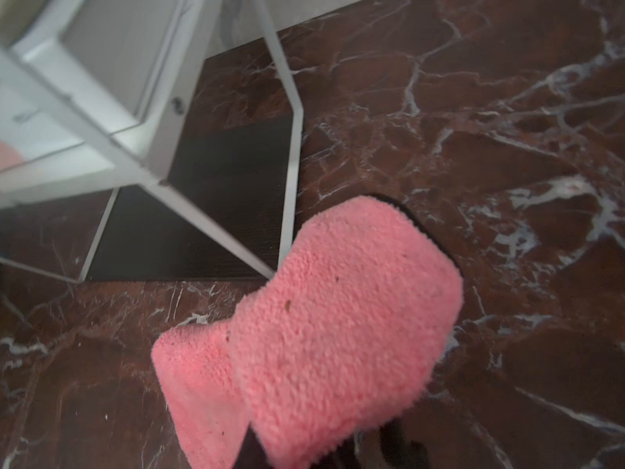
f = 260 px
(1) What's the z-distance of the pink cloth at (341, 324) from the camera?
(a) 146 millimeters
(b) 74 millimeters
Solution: b
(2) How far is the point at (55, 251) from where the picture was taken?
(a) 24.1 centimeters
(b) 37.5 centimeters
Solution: b
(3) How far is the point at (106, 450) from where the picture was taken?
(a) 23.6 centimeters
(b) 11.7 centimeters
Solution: a
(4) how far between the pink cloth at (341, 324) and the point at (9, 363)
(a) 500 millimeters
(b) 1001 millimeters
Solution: a
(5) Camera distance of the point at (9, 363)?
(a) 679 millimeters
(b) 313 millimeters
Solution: b
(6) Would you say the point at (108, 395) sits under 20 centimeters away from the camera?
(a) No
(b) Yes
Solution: a
